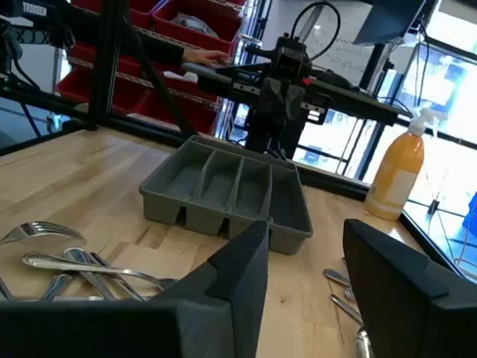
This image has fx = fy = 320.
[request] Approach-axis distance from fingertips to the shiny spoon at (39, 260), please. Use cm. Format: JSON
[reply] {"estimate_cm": 16.5}
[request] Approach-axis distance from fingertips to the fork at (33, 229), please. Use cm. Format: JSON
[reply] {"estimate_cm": 20.4}
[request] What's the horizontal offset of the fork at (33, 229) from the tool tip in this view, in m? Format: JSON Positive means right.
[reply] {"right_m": -0.274}
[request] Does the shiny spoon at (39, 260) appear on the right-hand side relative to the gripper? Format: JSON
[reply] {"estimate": false}
